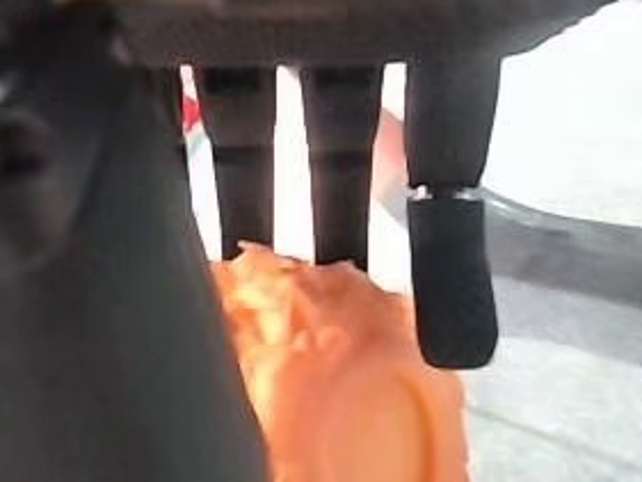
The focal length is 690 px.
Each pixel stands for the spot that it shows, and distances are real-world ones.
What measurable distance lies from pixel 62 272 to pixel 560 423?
2.070 ft

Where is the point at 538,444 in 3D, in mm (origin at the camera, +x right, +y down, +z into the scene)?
(193, 180, 619)

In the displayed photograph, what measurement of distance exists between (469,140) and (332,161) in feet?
0.090

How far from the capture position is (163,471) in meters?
0.062

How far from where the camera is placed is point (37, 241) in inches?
1.95

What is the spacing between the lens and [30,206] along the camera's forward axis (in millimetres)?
49

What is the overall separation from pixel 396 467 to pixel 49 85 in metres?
0.105

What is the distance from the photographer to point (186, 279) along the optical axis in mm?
62

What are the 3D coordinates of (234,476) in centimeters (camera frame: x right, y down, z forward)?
(-0.9, 2.5, 7.1)

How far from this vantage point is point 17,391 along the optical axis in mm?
52

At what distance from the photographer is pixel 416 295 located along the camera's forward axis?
0.443ft

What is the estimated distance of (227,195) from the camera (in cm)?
14.3

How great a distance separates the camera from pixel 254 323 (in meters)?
0.123

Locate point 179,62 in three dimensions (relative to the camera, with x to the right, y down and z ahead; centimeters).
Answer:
(-1.3, -1.6, 6.1)

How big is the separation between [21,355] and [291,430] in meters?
0.072

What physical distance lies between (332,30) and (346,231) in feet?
0.288

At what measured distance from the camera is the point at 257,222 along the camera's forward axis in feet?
0.479

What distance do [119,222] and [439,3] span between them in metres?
0.030
